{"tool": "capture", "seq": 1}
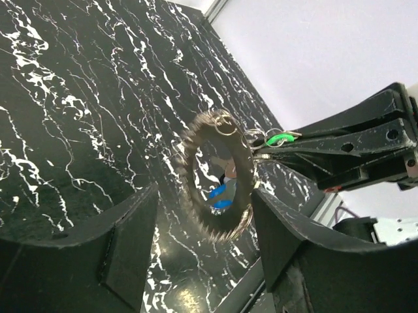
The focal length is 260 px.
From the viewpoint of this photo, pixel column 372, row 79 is 0.67 m away.
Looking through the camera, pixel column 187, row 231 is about 0.41 m away.
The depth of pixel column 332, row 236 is 0.07 m.
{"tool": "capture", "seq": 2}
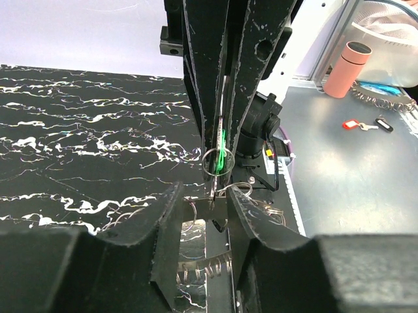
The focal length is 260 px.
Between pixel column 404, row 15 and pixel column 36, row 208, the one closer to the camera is pixel column 36, row 208.
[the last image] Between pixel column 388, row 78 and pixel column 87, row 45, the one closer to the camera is pixel column 87, row 45.
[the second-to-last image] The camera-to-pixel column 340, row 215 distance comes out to 0.75 m.
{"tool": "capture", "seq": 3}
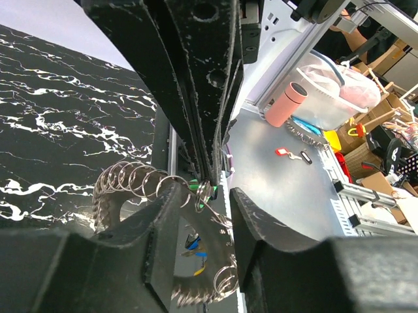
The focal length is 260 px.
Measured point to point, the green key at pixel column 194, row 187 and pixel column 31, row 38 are 0.64 m apart.
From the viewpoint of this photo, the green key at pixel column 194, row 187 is 0.17 m away.
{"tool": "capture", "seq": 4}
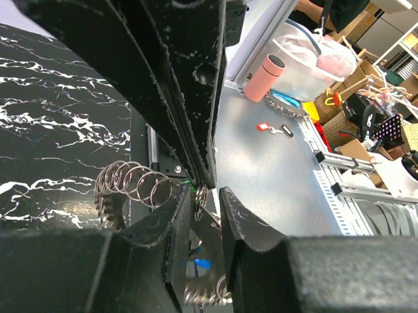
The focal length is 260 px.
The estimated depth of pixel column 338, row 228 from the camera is 0.62 m.
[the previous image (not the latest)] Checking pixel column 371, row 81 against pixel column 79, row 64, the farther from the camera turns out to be pixel column 371, row 81.
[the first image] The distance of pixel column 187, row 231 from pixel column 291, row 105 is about 0.58 m.
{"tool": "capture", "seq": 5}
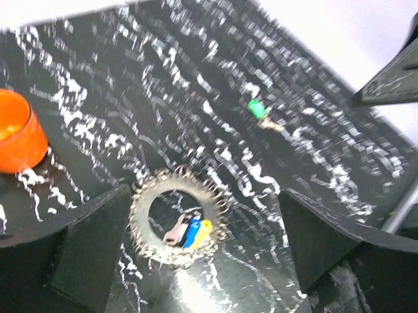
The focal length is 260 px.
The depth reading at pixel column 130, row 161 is 0.42 m.
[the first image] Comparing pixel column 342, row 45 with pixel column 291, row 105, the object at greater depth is pixel column 291, row 105.
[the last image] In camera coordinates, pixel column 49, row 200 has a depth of 0.36 m.
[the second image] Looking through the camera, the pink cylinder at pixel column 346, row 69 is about 0.65 m away.
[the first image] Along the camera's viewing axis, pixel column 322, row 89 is 0.75 m out.
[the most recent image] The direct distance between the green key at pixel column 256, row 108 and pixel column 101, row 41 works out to 0.35 m.
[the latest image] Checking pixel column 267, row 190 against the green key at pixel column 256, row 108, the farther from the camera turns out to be the green key at pixel column 256, row 108.
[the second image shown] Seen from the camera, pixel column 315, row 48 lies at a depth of 0.70 m.
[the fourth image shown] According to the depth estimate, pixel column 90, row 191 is 0.40 m from the camera.
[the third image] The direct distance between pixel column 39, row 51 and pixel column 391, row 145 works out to 2.72 m.
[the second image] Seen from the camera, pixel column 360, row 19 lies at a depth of 0.66 m.
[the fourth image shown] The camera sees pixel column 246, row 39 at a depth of 0.74 m.
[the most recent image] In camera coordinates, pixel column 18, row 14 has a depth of 0.48 m.
